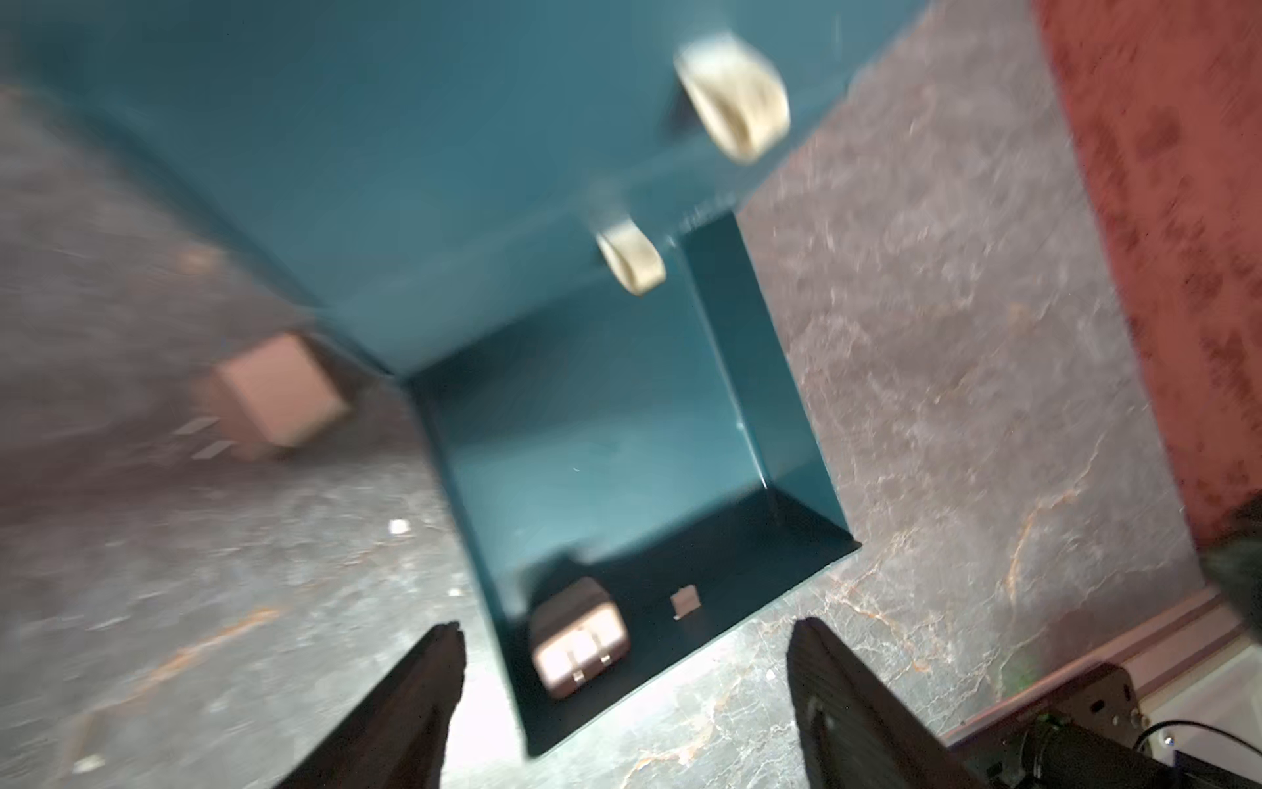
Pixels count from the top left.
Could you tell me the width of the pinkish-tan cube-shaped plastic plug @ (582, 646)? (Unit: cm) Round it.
Around 4 cm across.

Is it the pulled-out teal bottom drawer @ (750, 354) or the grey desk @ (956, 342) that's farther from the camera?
The grey desk is farther.

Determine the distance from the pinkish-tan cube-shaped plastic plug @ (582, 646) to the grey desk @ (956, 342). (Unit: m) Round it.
Around 0.36 m.

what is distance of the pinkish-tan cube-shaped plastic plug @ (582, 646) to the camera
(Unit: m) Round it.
Looks like 0.20 m.

